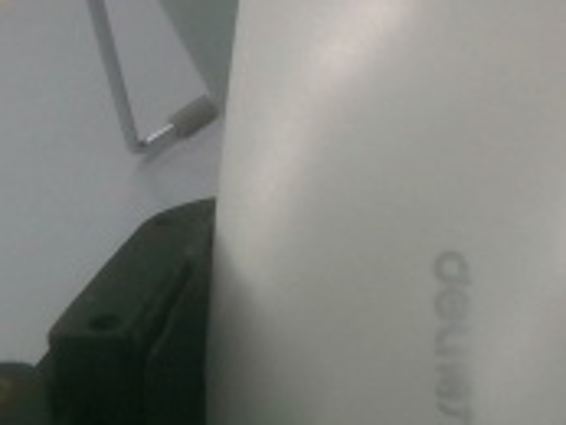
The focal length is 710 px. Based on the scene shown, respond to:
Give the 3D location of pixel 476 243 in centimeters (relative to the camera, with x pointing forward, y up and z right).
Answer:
(8.1, -0.4, 2.3)

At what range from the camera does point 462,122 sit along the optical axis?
86 millimetres

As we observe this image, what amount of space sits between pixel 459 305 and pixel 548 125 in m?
0.026

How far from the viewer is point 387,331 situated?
80 mm

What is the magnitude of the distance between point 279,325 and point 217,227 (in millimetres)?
15

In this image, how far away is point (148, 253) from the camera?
3.30 inches

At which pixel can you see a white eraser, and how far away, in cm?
(446, 286), 8.0 cm

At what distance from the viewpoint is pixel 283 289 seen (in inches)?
3.26

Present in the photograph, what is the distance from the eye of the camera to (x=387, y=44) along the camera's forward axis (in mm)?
90

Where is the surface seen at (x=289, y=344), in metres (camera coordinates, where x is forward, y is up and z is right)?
(0.081, -0.015, 0.001)

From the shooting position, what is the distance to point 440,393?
7.7 centimetres

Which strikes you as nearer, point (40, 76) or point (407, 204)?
point (407, 204)

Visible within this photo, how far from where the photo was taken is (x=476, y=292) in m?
0.080

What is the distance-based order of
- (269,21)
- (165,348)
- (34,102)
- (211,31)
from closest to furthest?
(165,348) → (269,21) → (211,31) → (34,102)

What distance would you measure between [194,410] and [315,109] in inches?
1.50

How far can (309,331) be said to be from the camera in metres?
0.081

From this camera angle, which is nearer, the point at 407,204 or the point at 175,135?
the point at 407,204

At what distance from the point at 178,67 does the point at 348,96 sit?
0.868 feet
